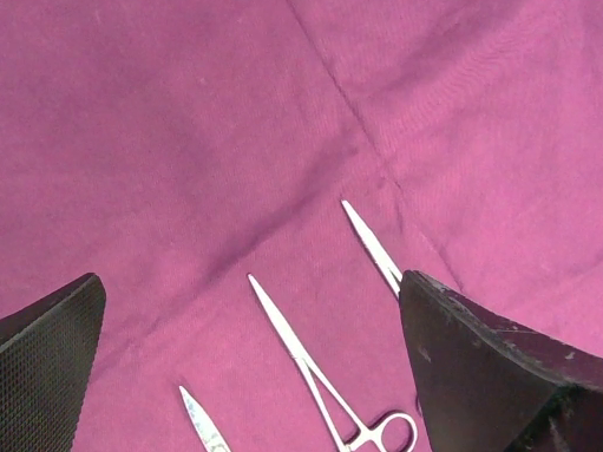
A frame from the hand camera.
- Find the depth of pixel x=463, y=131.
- Approximately 12.5 inches.
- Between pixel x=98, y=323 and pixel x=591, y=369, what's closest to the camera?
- Pixel x=591, y=369.
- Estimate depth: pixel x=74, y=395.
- Approximately 4.7 inches.
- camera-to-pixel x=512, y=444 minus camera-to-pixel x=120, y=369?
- Approximately -6.4 inches.
